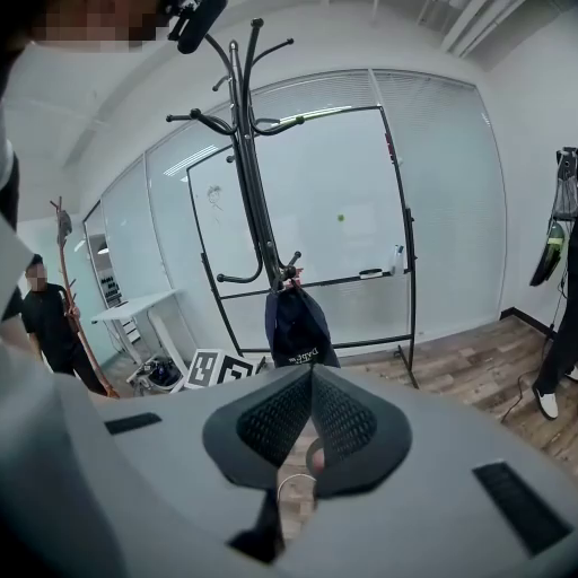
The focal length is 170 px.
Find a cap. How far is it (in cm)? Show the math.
Position in the image: (296, 326)
Opposite edges: (267, 338), (326, 323)
Span in the image = √((326 − 267)² + (338 − 323)²) = 61 px
Actual span ≈ 12.3 cm
Depth = focal length × actual span / span in the image = 170 × 12.3 / 61 = 34.3 cm
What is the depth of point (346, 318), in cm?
133.3
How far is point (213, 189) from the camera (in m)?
0.83
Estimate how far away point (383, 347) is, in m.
1.38
